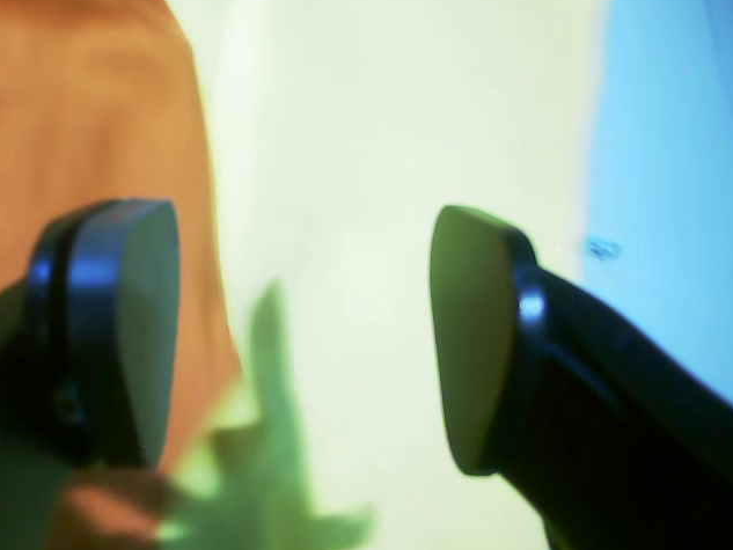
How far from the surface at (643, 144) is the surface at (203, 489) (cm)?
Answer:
About 33.7 centimeters, straight-line.
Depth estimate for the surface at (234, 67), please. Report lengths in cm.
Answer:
That's 20.1 centimeters.
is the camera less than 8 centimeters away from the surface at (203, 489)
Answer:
no
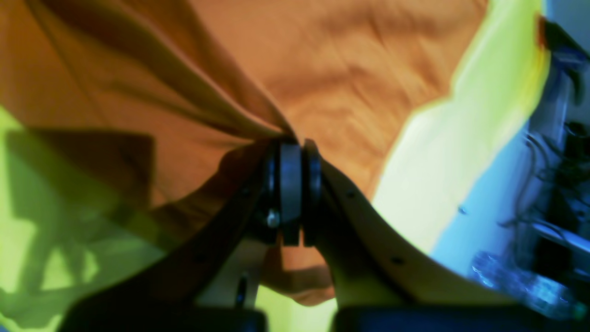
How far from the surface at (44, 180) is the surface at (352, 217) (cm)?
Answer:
About 11.0 centimeters, straight-line.
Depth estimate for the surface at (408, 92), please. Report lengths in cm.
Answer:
That's 20.7 centimeters.
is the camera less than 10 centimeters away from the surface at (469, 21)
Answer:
no
